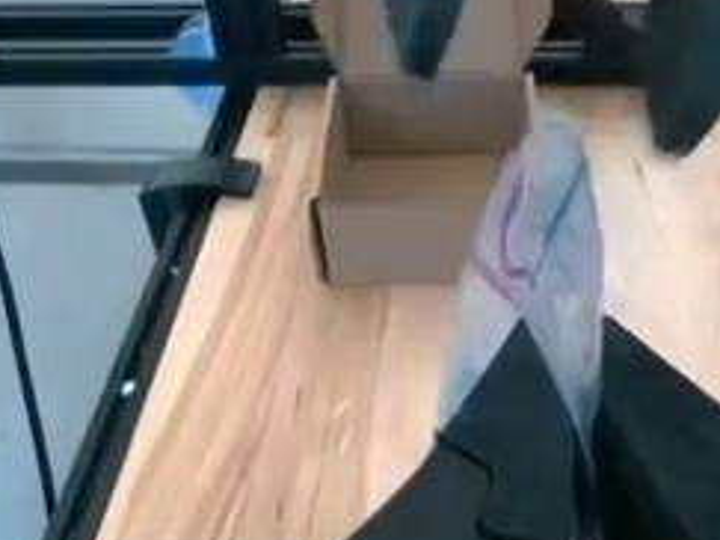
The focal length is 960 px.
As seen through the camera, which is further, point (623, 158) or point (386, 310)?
point (623, 158)

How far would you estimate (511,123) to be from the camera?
0.502 metres

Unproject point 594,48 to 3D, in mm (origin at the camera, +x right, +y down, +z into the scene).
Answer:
(142, -133, 562)

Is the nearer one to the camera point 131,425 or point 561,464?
point 561,464

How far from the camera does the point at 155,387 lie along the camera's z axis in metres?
0.423

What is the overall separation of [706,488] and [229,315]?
1.291ft

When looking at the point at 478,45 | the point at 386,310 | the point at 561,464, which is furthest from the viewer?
the point at 478,45

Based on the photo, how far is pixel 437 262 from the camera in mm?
443

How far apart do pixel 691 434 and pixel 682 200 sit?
43.3cm

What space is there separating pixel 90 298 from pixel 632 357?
5.038ft

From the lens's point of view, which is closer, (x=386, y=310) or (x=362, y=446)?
(x=362, y=446)

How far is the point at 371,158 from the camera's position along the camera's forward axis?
0.521 meters

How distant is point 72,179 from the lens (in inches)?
71.17

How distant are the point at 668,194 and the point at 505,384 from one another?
430 mm

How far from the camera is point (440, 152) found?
1.695 ft

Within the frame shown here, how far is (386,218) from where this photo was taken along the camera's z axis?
43.1 cm

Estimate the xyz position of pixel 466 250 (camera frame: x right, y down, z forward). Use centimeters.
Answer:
(5.0, -0.9, 43.6)

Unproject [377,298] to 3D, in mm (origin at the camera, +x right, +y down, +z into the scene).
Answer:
(10, 12, 450)

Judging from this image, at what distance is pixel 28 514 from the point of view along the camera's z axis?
4.245 ft

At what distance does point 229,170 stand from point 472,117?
13.2 cm

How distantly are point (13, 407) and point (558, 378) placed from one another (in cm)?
144.5

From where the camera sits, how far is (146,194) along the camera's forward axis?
1.712 ft

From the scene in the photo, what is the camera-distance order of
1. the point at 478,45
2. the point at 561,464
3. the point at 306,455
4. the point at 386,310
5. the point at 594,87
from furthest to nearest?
1. the point at 594,87
2. the point at 478,45
3. the point at 386,310
4. the point at 306,455
5. the point at 561,464
